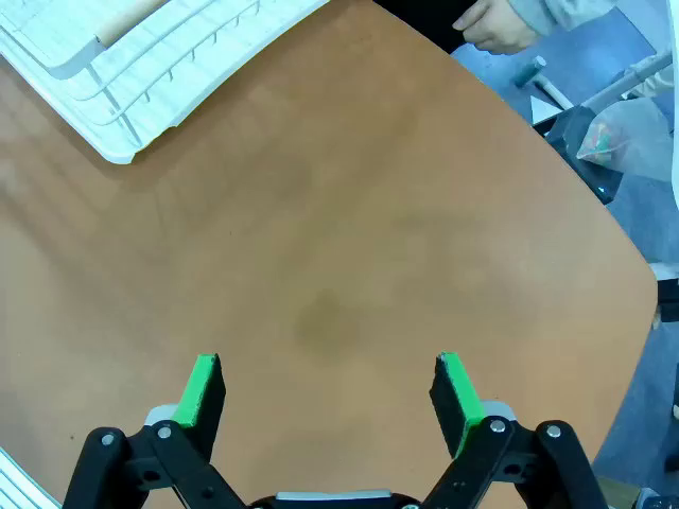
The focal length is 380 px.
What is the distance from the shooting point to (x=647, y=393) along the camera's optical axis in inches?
43.76

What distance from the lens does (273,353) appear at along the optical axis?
0.960 feet

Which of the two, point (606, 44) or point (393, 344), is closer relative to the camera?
point (393, 344)

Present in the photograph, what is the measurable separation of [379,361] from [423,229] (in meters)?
0.119

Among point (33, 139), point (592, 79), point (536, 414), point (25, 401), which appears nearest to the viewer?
point (25, 401)

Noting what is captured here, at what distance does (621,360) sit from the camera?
364mm

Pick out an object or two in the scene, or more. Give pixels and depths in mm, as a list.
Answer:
- counter (340, 265): 311 mm

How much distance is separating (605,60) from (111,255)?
2018 mm

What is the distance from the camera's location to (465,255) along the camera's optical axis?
0.334 metres

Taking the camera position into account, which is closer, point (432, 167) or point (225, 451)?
point (225, 451)

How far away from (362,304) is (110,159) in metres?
0.244

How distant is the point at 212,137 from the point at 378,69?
6.71 inches

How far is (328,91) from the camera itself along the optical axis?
32.7 centimetres

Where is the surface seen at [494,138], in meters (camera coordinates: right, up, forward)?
(0.157, 0.125, 0.356)

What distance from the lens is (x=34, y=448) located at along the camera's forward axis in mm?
237

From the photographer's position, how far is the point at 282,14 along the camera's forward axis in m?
0.322

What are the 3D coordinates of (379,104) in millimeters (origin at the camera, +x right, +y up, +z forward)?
(36, 145, 335)

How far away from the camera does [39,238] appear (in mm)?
263
